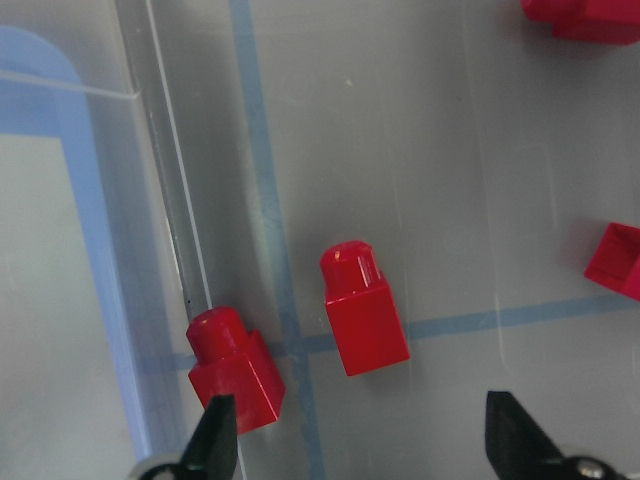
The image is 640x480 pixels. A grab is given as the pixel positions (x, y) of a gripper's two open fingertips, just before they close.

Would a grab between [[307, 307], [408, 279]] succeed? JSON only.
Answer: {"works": true}

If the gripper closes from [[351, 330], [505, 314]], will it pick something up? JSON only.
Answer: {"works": false, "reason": "finger_hits_object"}

